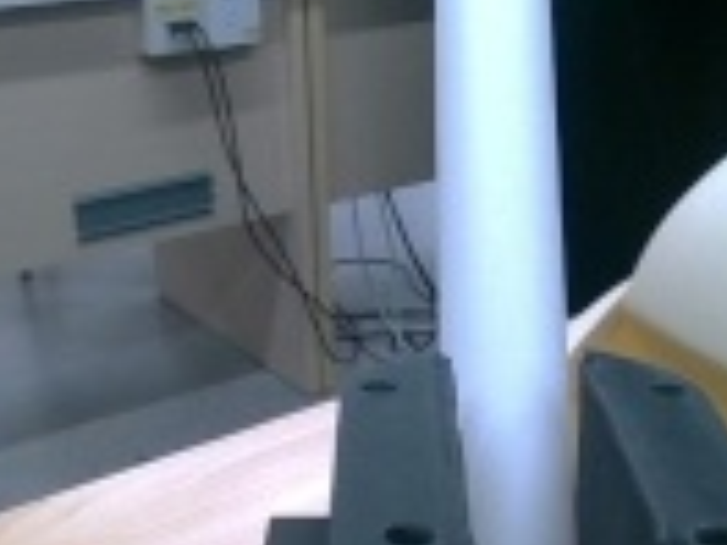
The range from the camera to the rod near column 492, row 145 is 114 mm.
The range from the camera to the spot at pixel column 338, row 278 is 2039 mm.
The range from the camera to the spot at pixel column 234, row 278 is 2051 mm.
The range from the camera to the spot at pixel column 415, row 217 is 2123 mm.
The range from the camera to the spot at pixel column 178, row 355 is 2093 mm.
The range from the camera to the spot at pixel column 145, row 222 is 1690 mm.
